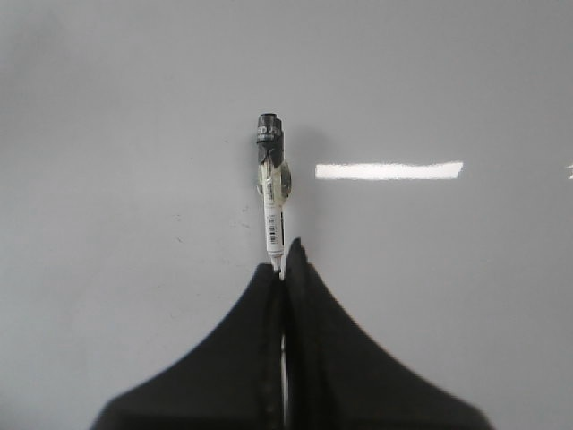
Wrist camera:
| more distant: pixel [360, 123] or pixel [241, 379] | Pixel [360, 123] |
| lens-to-pixel [25, 362] distance | 38.1 cm |
| distance camera to pixel [298, 274] | 11.0 cm |
| sensor-to-pixel [214, 321] distance | 37.9 cm |
| range to pixel [415, 313] | 37.8 cm |
